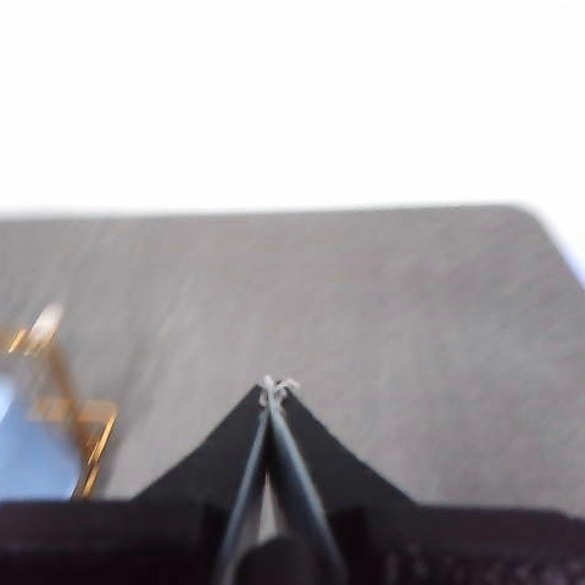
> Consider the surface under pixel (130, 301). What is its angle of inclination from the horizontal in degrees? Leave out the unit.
0
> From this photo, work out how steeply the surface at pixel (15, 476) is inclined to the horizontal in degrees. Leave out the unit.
75
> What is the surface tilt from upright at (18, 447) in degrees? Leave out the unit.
18
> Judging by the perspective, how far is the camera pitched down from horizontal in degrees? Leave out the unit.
41
